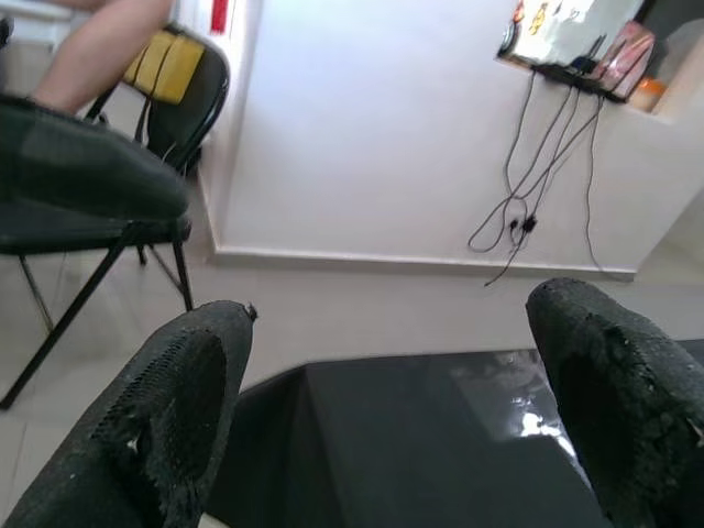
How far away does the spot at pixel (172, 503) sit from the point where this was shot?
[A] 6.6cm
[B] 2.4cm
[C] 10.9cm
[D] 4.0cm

A

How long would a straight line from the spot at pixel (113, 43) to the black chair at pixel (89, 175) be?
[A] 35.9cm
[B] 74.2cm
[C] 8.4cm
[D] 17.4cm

B

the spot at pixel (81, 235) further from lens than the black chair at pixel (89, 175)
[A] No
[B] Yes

B

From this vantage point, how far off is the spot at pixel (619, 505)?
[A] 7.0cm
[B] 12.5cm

A

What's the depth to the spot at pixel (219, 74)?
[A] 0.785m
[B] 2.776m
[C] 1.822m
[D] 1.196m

A

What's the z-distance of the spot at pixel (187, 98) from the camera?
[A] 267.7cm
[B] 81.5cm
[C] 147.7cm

B

